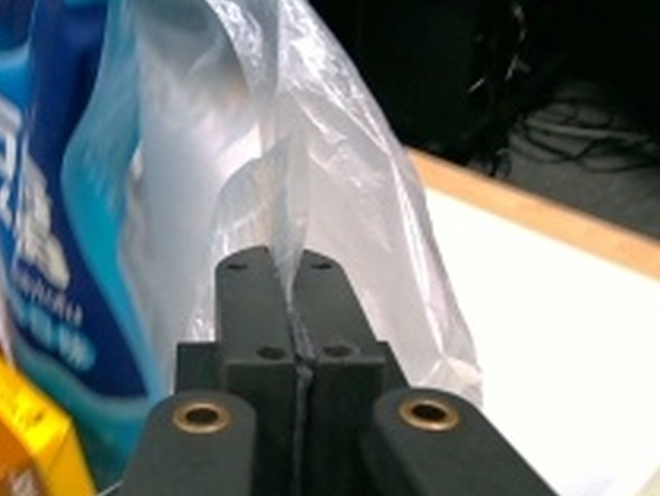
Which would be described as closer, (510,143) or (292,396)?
(292,396)

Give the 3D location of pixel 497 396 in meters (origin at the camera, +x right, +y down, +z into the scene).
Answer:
(0.072, 0.066, 0.318)

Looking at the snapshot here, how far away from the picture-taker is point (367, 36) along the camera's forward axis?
1.634m

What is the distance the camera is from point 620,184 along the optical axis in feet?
5.555

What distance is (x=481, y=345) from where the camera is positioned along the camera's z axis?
341 millimetres

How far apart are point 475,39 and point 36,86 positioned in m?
1.536

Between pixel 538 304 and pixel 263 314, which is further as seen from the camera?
pixel 538 304

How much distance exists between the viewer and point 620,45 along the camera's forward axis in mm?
1785

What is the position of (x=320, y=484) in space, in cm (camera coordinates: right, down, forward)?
(-0.1, 2.8, 8.2)

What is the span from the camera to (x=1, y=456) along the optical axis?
5.90 inches

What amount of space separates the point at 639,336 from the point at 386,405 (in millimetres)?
312

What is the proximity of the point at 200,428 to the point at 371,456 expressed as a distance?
0.018 m

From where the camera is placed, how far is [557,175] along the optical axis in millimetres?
1724

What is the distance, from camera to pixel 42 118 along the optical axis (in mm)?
146

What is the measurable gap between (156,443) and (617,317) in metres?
0.336

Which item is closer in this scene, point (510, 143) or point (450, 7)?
point (450, 7)

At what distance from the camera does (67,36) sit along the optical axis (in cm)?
13.2

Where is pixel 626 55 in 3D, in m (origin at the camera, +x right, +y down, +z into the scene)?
(0.692, -0.458, 1.769)

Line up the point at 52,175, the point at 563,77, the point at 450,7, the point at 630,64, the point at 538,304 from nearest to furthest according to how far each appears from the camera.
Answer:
the point at 52,175, the point at 538,304, the point at 450,7, the point at 630,64, the point at 563,77

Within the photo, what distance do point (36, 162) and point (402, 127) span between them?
64.11 inches

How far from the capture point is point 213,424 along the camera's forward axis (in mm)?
68

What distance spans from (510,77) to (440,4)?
15.49 inches

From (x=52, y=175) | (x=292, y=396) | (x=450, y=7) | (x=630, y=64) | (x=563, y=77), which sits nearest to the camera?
(x=292, y=396)
